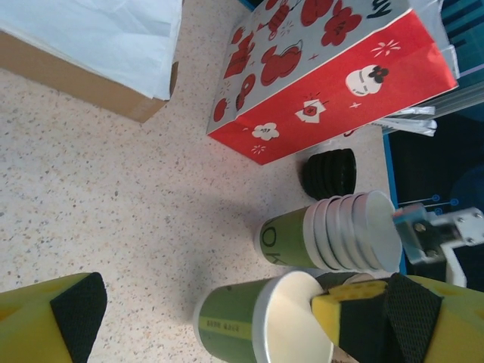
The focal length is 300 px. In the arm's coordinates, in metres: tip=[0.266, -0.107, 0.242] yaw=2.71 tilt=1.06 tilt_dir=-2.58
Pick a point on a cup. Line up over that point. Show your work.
Cup: at (261, 321)
Spot straight below the gripper: (61, 285)
Offset right in the picture ≈ 0.101 m
Offset up in the picture ≈ -0.023 m
Picture right, in the arm's axes = (cos(yaw), sin(yaw)) = (cos(2.71), sin(2.71)) = (-0.908, 0.418)
Picture up, in the arm's axes = (-sin(yaw), cos(yaw)) = (-0.418, -0.908)
Move = offset right * picture right + offset up * picture up = 0.101 * (-0.908, 0.418) + (-0.023) * (-0.418, -0.908) = (-0.082, 0.063) m
Goal = tip + move = (0.266, -0.107) + (-0.082, 0.063) = (0.184, -0.044) m
Length of the move = sqrt((-0.082)^2 + 0.063^2) = 0.103 m
Lined up before moving (within 0.02 m)? 0.103 >= 0.02, so no
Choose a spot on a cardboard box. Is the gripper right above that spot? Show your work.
Cardboard box: at (20, 58)
Spot straight below the gripper: (61, 285)
Offset right in the picture ≈ -0.073 m
Offset up in the picture ≈ 0.180 m
Picture right, in the arm's axes = (cos(yaw), sin(yaw)) = (cos(2.71), sin(2.71)) = (-0.908, 0.418)
Picture up, in the arm's axes = (-sin(yaw), cos(yaw)) = (-0.418, -0.908)
Move = offset right * picture right + offset up * picture up = -0.073 * (-0.908, 0.418) + 0.180 * (-0.418, -0.908) = (-0.009, -0.194) m
Goal = tip + move = (0.266, -0.107) + (-0.009, -0.194) = (0.257, -0.301) m
Length of the move = sqrt((-0.009)^2 + (-0.194)^2) = 0.194 m
Lined up (within 0.02 m)? 0.194 >= 0.02, so no
